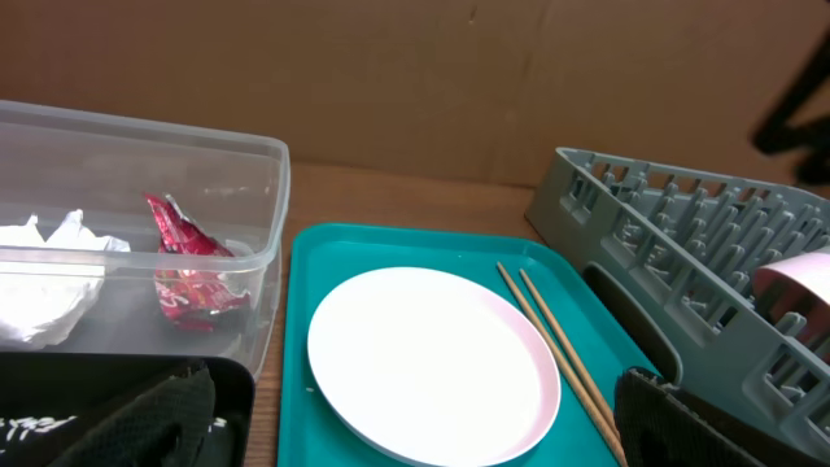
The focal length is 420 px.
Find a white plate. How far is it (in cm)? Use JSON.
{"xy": [436, 374], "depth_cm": 31.1}
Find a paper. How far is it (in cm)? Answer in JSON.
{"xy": [47, 291], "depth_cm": 22.7}
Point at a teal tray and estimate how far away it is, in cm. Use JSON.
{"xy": [341, 251], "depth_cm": 42.3}
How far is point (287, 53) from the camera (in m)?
0.518
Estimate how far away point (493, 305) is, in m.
0.373
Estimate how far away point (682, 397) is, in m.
0.075
